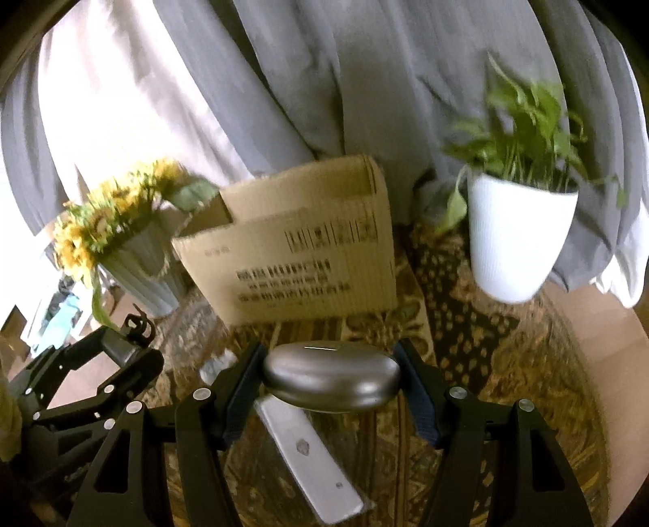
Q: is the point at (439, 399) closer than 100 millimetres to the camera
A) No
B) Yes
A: B
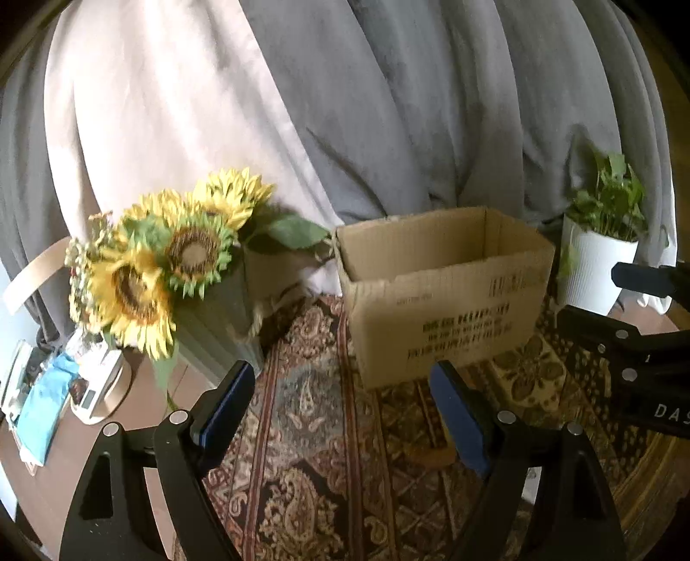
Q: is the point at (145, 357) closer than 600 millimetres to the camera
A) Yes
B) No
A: A
